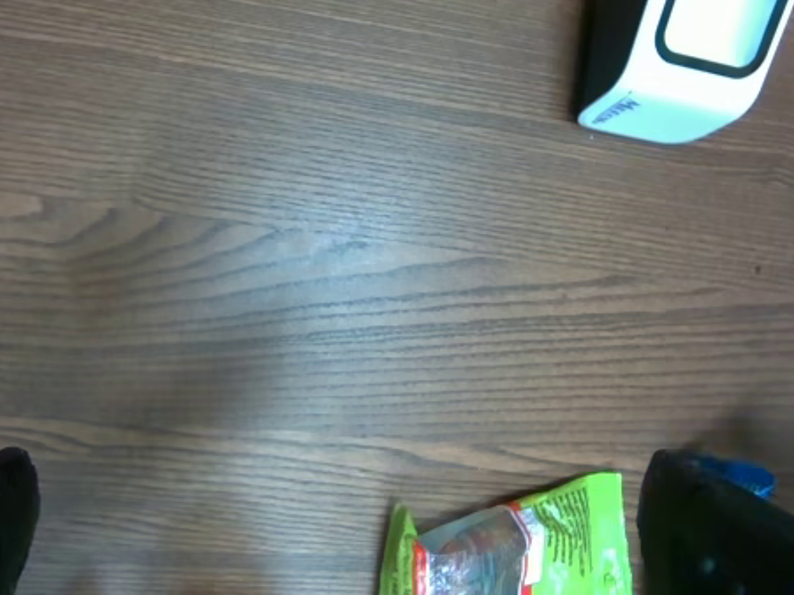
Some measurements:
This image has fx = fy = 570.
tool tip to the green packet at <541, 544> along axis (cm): 17
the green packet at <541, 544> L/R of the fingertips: right
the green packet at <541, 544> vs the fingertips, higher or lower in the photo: lower
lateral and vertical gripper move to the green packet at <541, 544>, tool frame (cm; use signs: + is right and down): (13, 23)
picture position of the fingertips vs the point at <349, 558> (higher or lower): higher
